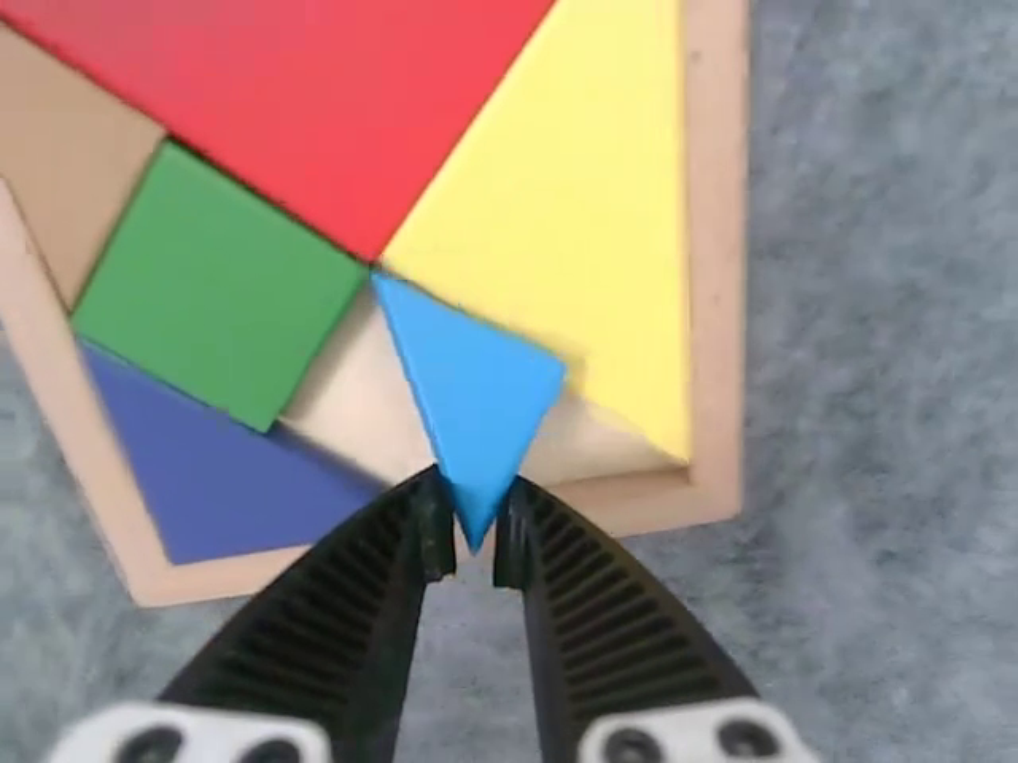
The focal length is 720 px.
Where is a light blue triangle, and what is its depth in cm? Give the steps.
Pixel: (473, 391)
Endpoints: (420, 414), (561, 363)
Apparent span = sqrt((561 - 420)^2 + (414 - 363)^2) = 150 px
Actual span: about 2.6 cm
Distance = focal length * actual span / apparent span = 720 * 2.6 / 150 = 12.5 cm
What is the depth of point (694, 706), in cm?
7.7
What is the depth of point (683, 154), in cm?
12.9
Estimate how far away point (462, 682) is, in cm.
18.4
